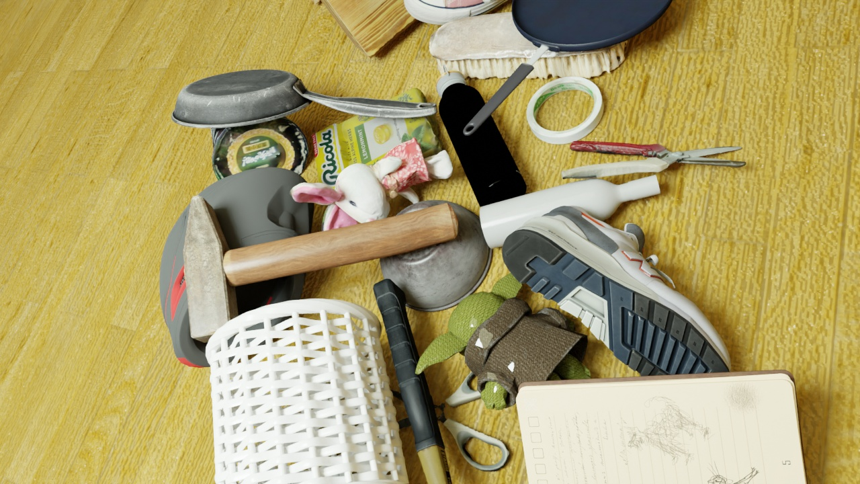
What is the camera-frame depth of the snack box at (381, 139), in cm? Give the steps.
Edges: (315, 156), (431, 119)
Physical size across the view ≈ 17.1 cm
Size in pixels = √((431 − 315)² + (156 − 119)²) = 122 px
Focal length ≈ 620 px
Distance from the camera = focal length × physical size ÷ size in pixels = 620 × 17.1 ÷ 122 = 86.9 cm
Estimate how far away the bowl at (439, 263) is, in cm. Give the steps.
Edges: (380, 260), (490, 260)
Physical size across the view ≈ 13.4 cm
Size in pixels = 490 − 380 = 110 px
Distance from the camera = focal length × physical size ÷ size in pixels = 620 × 13.4 ÷ 110 = 75.5 cm
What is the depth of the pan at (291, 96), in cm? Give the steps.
Edges: (172, 118), (433, 104)
Physical size across the view ≈ 35.1 cm
Size in pixels = √((433 − 172)² + (118 − 104)²) = 261 px
Distance from the camera = focal length × physical size ÷ size in pixels = 620 × 35.1 ÷ 261 = 83.4 cm
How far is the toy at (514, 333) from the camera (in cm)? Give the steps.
Edges: (473, 294), (584, 378)
Physical size across the view ≈ 14.4 cm
Size in pixels = √((584 − 473)² + (378 − 294)²) = 139 px
Distance from the camera = focal length × physical size ÷ size in pixels = 620 × 14.4 ÷ 139 = 64.2 cm
